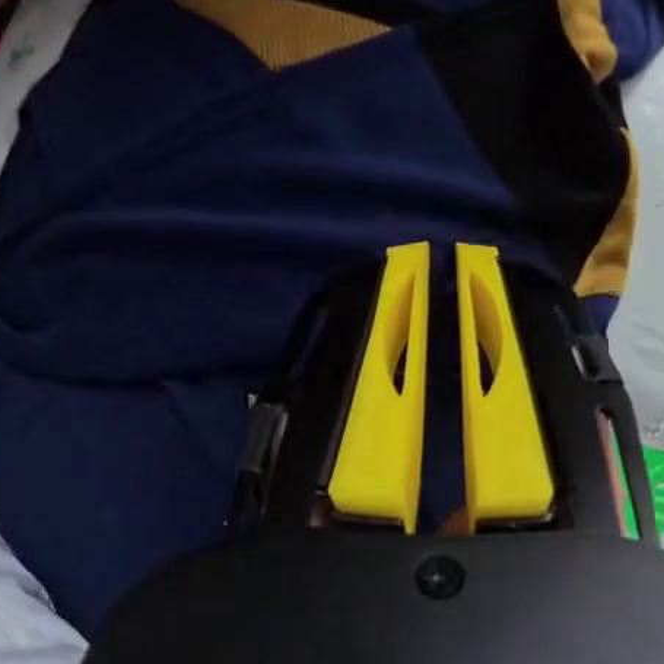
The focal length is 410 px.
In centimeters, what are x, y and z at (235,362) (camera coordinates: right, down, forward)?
(-5.1, 1.7, 21.9)

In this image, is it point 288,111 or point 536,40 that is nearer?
point 536,40

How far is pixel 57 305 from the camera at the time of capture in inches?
11.03

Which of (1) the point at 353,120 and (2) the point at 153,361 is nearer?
(1) the point at 353,120

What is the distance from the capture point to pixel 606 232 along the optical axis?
0.499 feet

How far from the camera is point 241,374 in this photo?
221 millimetres

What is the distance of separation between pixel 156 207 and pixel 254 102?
90 mm

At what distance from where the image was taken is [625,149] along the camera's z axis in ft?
0.462

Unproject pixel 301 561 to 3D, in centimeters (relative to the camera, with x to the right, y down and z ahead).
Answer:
(-0.5, 3.2, 5.4)

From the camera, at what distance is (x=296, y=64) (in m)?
0.210

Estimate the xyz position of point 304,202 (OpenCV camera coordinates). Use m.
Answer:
(-0.016, -0.067, 0.207)

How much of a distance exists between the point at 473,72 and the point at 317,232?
11.8 centimetres

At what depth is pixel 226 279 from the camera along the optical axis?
0.729ft

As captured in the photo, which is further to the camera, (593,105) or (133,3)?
(133,3)

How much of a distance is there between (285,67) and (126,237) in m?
0.148

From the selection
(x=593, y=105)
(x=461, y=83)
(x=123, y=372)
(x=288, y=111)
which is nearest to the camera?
(x=593, y=105)

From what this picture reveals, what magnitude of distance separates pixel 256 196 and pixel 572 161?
0.167m

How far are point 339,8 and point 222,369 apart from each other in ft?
0.745

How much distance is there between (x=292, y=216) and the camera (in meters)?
0.209

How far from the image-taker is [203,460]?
0.230m

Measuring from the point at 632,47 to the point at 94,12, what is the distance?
43.8 centimetres

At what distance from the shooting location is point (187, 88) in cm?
24.0

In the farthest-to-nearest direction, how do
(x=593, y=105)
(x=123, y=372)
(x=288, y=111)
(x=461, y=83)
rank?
(x=123, y=372)
(x=288, y=111)
(x=461, y=83)
(x=593, y=105)
